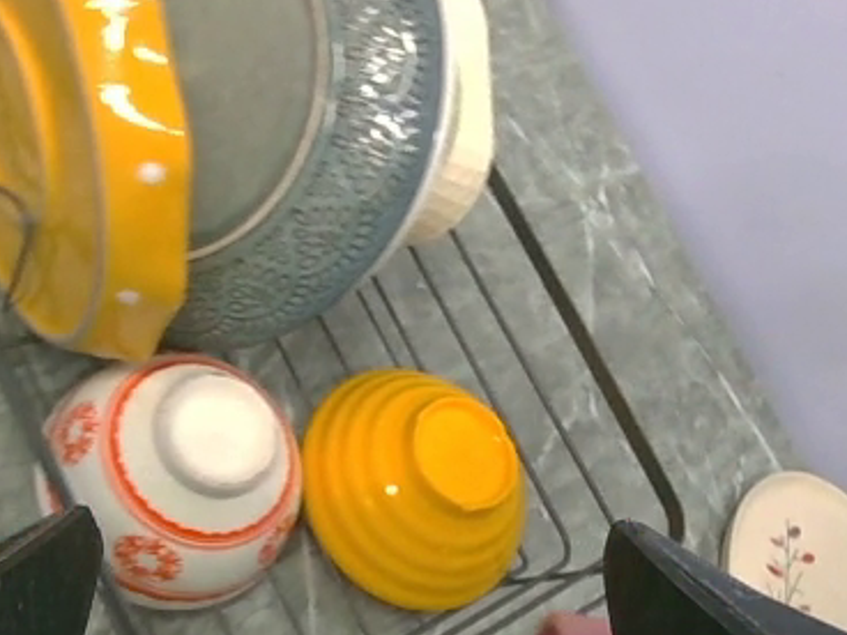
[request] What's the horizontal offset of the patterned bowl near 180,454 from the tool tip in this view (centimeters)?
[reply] Left by 7.2 centimetres
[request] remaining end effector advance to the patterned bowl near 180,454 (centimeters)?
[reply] 12.7 centimetres
